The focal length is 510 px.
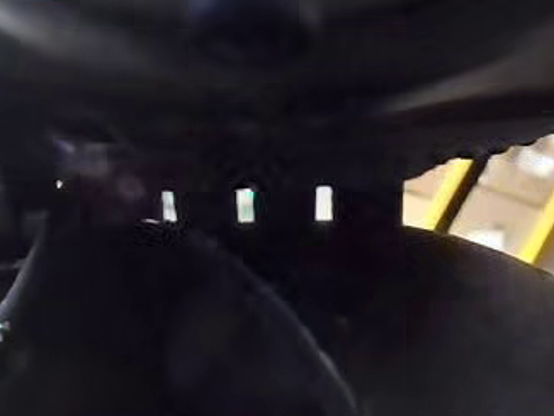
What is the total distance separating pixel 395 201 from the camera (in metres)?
0.088

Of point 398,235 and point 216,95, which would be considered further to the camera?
point 398,235

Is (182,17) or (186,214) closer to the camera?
(182,17)

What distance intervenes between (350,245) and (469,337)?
0.070 feet

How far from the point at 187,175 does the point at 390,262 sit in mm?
35

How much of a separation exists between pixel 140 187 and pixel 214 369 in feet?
0.093

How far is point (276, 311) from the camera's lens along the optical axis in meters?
0.070

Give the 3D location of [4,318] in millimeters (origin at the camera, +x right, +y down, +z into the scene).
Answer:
(-30, 12, 52)

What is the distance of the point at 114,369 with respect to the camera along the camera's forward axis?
0.209ft

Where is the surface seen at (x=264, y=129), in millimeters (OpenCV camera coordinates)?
(-2, -9, 64)

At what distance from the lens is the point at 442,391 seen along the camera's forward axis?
6.9 cm

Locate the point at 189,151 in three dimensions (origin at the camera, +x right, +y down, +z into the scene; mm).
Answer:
(-11, -7, 66)

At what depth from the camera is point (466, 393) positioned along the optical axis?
0.228 feet

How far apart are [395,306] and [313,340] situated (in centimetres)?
1.5

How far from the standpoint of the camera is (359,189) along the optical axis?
0.262ft

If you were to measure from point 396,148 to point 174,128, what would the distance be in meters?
0.029

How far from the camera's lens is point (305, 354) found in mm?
68

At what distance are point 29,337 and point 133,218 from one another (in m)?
0.025

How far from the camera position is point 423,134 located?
0.227 ft

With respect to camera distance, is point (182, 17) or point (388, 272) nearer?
point (182, 17)

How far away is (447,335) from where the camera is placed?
0.247 feet
